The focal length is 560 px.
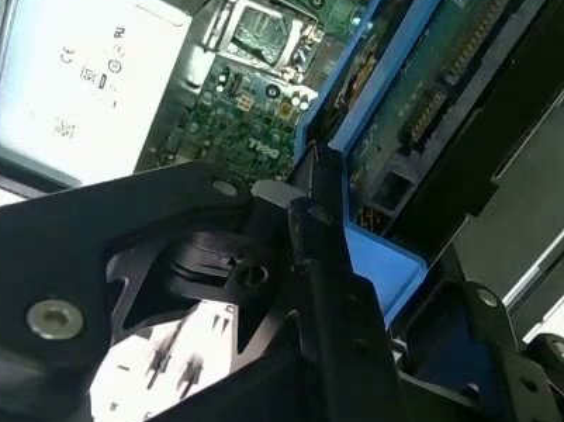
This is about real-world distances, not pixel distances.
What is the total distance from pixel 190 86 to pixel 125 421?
1.412ft

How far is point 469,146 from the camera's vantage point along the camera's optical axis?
0.372ft

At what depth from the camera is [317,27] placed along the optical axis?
16.06 inches

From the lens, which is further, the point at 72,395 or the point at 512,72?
the point at 512,72

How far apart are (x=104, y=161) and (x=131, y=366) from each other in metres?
0.348

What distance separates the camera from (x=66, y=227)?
83mm

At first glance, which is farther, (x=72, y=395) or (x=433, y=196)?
(x=433, y=196)

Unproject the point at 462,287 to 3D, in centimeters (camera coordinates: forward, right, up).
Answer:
(12.0, 4.0, -1.7)

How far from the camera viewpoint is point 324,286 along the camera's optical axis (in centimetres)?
8.9

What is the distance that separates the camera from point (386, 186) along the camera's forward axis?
12.3cm

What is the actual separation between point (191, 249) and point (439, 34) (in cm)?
7.1

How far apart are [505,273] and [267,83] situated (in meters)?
0.224

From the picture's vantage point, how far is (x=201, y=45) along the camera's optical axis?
1.366 feet

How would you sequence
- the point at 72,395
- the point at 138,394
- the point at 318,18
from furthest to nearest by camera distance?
the point at 138,394
the point at 318,18
the point at 72,395

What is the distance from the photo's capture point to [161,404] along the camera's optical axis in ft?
2.137

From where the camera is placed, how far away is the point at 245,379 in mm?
76

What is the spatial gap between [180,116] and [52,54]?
16.5 cm

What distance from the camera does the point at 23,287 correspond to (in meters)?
0.071

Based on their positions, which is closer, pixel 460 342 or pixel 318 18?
pixel 460 342

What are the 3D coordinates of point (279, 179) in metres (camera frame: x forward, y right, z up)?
(0.459, -0.001, 0.026)

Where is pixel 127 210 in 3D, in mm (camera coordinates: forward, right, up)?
(92, -25, 0)

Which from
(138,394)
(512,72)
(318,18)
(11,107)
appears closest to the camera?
(512,72)

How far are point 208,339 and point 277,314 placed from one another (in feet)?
1.663
